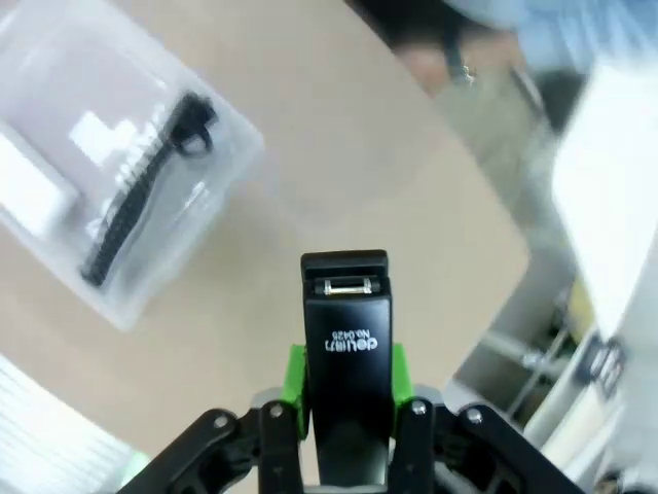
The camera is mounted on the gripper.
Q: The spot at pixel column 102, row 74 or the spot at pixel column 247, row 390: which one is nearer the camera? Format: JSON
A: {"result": "spot at pixel column 102, row 74"}
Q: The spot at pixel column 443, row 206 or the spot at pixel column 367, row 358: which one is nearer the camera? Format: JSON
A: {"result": "spot at pixel column 367, row 358"}
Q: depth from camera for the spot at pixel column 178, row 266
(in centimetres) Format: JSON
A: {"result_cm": 37.5}
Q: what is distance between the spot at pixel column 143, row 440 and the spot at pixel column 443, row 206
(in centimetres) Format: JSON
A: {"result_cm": 47.5}
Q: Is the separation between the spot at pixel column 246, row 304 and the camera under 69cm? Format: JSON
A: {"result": true}
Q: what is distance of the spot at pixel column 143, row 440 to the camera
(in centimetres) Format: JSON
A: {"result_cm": 39.7}
